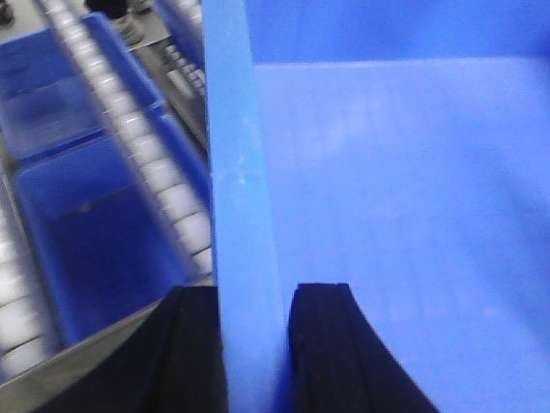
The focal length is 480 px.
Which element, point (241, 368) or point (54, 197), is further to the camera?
point (54, 197)

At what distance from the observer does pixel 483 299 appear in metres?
0.285

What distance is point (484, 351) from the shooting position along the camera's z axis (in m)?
0.276

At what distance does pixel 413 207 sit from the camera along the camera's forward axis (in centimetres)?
29.6

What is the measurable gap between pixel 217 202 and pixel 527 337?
0.238 meters

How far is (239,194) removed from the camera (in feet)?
0.411

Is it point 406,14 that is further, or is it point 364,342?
point 406,14

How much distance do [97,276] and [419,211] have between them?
75.4 centimetres

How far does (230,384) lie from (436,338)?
7.83 inches

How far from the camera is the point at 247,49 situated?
156 mm

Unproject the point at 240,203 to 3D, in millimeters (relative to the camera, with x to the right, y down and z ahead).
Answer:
(-9, -1, 124)

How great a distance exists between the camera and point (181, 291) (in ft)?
0.358

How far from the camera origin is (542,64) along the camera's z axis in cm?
39.8

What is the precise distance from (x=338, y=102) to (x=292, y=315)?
23.9 cm

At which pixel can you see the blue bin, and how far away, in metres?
(408, 179), 0.307 metres

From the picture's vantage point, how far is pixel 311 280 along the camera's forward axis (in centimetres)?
29.6

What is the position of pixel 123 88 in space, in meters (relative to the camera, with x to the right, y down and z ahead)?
(-0.182, -0.142, 0.559)
